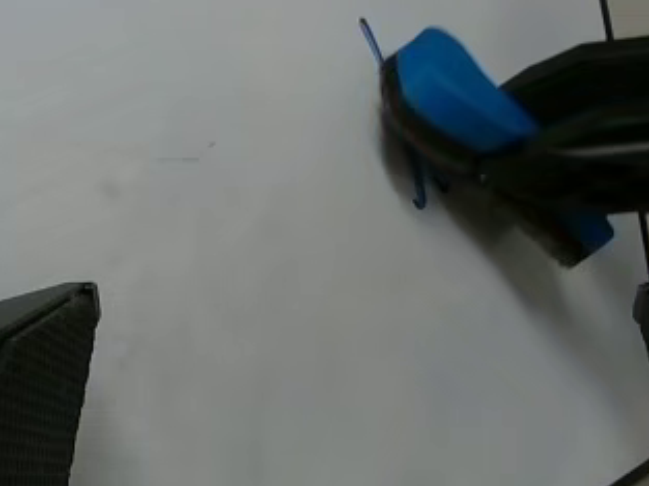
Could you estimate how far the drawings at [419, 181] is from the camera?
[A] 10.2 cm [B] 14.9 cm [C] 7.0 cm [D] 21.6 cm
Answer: D
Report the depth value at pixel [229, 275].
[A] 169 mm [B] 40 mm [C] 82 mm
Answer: A
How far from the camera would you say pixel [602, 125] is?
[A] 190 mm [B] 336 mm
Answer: A
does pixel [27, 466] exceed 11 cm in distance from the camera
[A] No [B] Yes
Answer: A
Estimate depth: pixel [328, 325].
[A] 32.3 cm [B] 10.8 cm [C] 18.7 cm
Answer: C
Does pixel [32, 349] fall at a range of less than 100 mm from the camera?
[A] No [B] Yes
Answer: B
